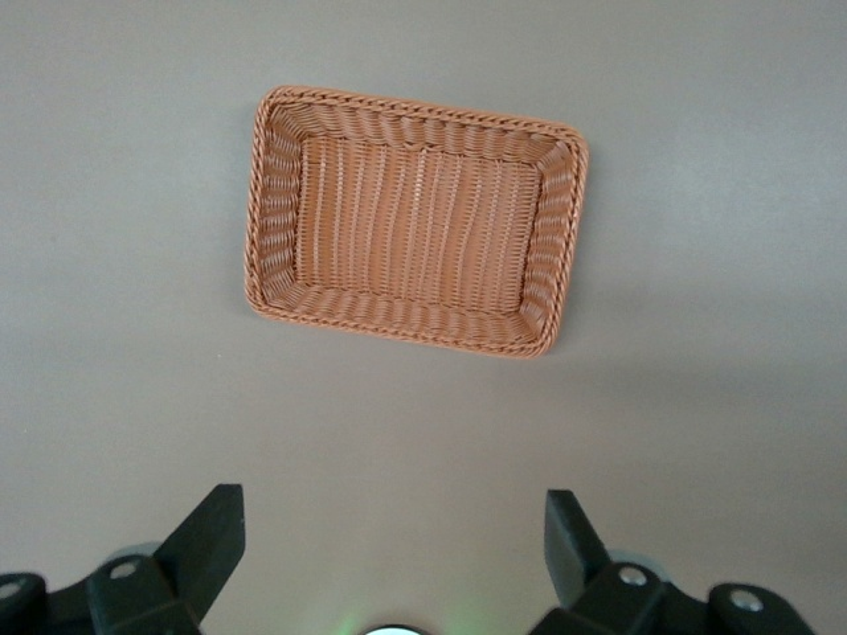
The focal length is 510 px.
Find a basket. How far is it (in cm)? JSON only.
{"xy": [413, 221], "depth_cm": 59.2}
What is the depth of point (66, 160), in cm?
60.3
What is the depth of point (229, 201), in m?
0.603
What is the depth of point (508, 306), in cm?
60.2
